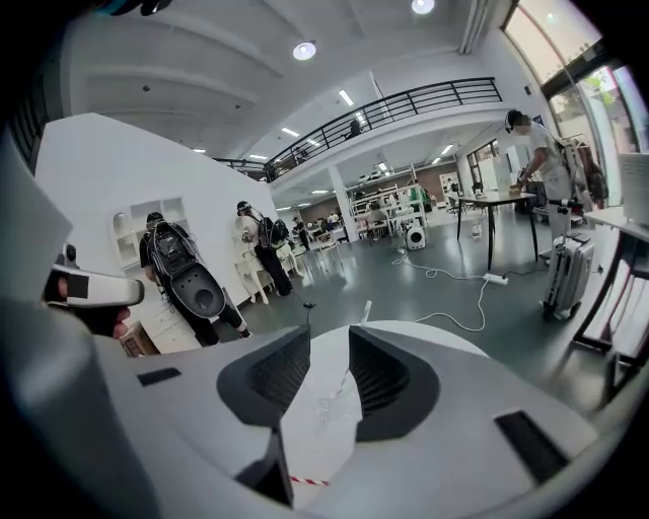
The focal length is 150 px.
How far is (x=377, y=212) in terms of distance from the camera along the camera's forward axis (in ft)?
11.88

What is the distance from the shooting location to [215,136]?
478.9 cm

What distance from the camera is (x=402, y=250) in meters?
2.74

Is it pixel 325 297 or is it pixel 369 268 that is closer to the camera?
pixel 325 297

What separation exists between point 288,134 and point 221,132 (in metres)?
3.16

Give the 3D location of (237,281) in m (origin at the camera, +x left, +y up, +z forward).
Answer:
(1.519, -0.449, 2.371)

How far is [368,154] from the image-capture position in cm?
398.4

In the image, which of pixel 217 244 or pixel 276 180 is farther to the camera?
pixel 276 180

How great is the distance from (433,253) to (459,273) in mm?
765

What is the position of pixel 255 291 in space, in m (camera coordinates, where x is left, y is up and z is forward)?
(1.307, -0.663, 2.588)

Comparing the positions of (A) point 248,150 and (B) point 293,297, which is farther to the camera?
(A) point 248,150

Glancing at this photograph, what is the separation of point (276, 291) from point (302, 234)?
18.268 ft

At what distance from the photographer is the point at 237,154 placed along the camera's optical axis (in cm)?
593.1

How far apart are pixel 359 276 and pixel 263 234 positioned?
1.53 metres

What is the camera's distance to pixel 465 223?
2.96 meters

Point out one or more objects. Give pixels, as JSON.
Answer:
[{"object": "straw", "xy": [366, 310]}, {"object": "cup", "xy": [332, 402]}]

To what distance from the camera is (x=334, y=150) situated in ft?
12.71

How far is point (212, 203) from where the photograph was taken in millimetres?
2079
